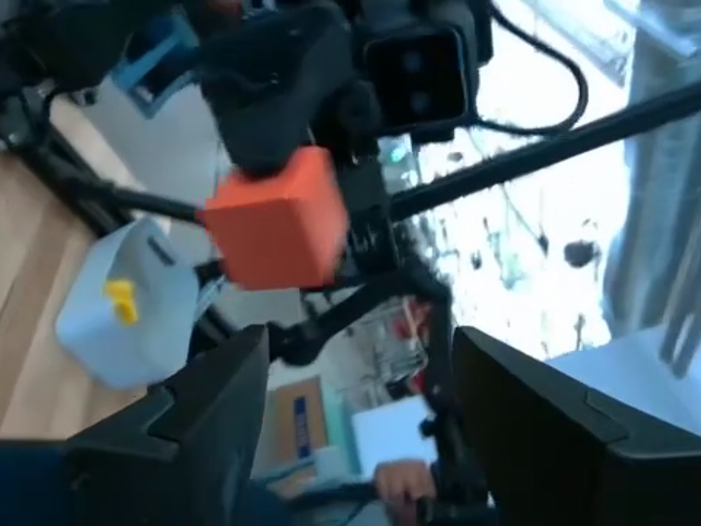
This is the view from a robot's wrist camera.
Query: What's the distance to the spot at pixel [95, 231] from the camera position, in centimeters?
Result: 61 cm
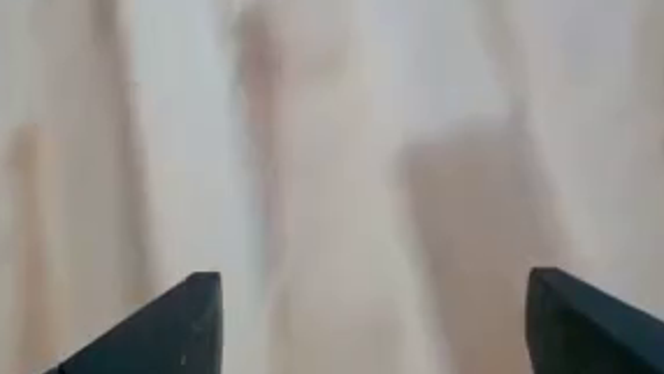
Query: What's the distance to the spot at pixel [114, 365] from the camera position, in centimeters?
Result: 8 cm
